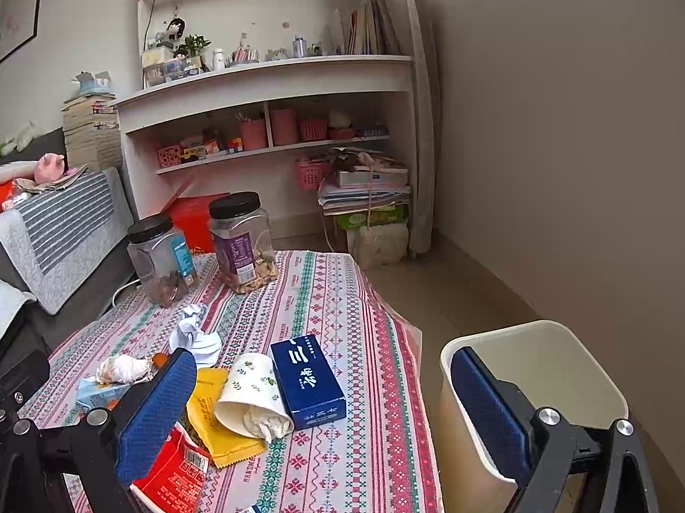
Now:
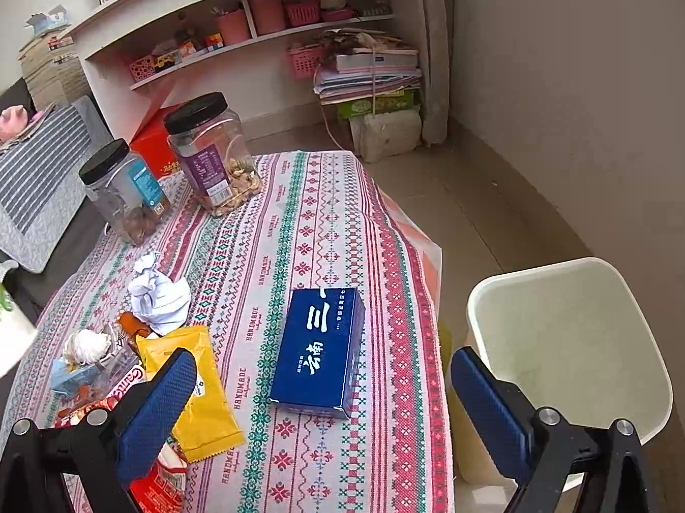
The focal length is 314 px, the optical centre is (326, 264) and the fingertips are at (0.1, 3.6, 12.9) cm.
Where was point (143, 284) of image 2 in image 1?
[191, 323]
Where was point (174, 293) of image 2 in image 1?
[208, 340]
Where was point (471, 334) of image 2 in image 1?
[446, 381]
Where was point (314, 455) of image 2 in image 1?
[324, 457]
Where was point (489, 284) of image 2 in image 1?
[460, 341]
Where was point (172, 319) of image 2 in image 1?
[205, 360]
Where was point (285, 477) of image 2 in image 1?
[300, 474]
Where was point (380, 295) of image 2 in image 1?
[374, 352]
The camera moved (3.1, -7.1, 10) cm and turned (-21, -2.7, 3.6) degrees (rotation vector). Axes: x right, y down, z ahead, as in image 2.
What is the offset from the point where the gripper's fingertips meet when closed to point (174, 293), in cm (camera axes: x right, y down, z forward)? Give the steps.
In image 1: (208, 340)
Lens distortion: too large to triangulate
Depth ≈ 32.8 cm
Right of the camera ≈ -17.4 cm
Down from the camera ≈ 3.3 cm
Offset = (right, down, depth) − fingertips = (-17.4, 3.3, 32.8) − (0.1, 3.6, 12.9) = (-17.5, -0.3, 19.9) cm
Between the fingers? no
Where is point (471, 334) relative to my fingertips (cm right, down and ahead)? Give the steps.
In image 1: (446, 381)
Lens distortion: noticeable, but triangulation still works here
With the camera's turn undone = (446, 381) rotated by (21, 2.7, -3.6) degrees = (459, 254)
Parallax in y = 254 − 334 = -80 px
Pixels from centre = 254 − 264 = -10 px
Depth = (focal length × move down − pixels from centre × move ahead) ÷ parallax = (314 × (-7.1) − (-10) × 10) ÷ (-80) = (-2229.4 − (-100)) ÷ (-80) = -2129.4 ÷ (-80) = 26.6 cm
Right of the camera ≈ 13.6 cm
Down from the camera ≈ 6.5 cm
Offset = (right, down, depth) − fingertips = (13.6, 6.5, 26.6) − (0.1, 3.6, 12.9) = (13.5, 2.9, 13.7) cm
Between the fingers? no
